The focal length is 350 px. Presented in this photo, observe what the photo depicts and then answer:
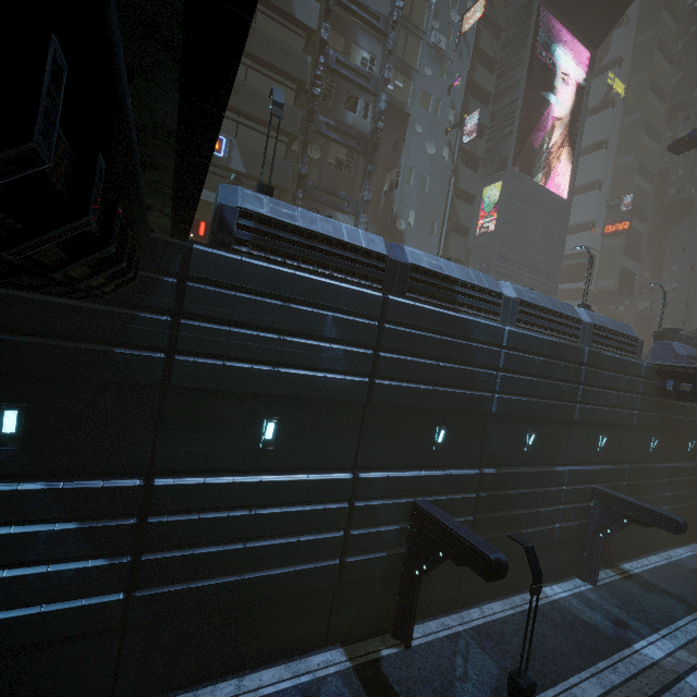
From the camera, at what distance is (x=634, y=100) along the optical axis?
50.3 m

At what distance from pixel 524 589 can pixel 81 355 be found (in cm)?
2031

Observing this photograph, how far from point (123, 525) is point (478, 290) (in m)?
13.8

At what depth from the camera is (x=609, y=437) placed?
62.7ft

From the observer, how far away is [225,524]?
31.5ft

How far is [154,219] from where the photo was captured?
777cm

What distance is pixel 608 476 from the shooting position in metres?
19.0

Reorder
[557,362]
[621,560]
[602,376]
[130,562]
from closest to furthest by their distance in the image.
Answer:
[130,562] < [557,362] < [602,376] < [621,560]

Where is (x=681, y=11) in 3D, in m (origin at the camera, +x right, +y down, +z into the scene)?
(49.46, -50.11, 51.81)

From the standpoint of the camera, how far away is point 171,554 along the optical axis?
9.02m

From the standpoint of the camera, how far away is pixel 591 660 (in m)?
13.0

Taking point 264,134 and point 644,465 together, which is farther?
point 644,465

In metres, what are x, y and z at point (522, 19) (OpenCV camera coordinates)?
(15.05, -28.55, 30.20)

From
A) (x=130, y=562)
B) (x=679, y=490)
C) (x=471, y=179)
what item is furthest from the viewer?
(x=471, y=179)

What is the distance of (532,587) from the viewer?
873 cm

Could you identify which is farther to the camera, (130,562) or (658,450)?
(658,450)

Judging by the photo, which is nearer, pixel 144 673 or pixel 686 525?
pixel 144 673

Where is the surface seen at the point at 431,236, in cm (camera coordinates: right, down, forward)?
(670, -898, 2803)

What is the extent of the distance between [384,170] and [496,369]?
21308mm

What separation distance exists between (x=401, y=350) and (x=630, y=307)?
70.2 metres

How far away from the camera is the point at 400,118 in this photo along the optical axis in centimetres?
2688

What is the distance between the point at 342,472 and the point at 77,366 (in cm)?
783

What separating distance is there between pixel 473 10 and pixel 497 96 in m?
6.55
